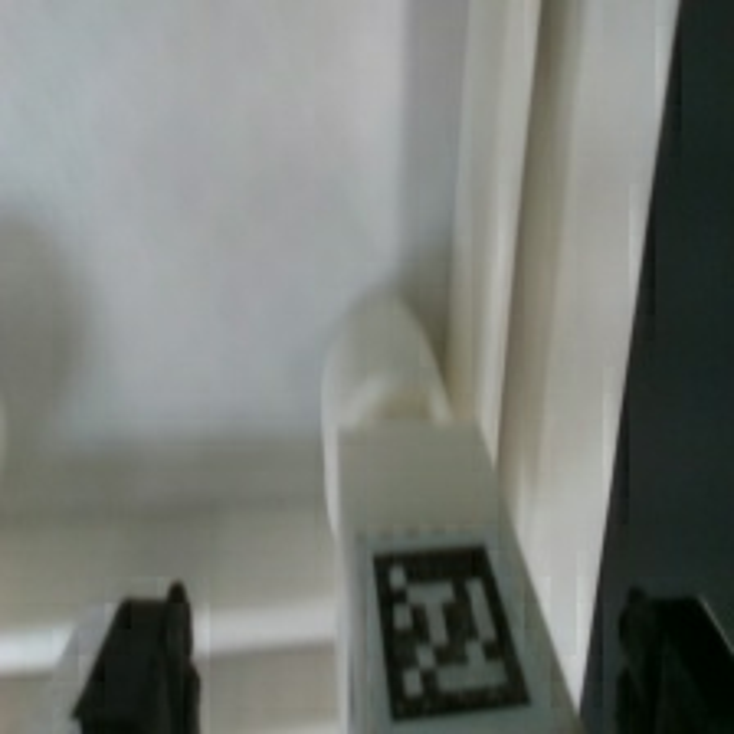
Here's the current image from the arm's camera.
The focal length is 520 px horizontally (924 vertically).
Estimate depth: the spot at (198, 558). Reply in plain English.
Roughly 6 inches from the viewpoint.
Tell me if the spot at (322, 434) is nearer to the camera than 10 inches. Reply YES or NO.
YES.
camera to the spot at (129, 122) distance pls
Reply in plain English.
Roughly 5 inches from the viewpoint.
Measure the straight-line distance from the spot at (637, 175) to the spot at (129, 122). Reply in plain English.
5 inches or so.
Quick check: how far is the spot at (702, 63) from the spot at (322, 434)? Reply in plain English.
roughly 5 inches
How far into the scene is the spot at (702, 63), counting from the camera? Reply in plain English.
Roughly 5 inches.
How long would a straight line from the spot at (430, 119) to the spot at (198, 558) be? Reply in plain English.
About 4 inches.
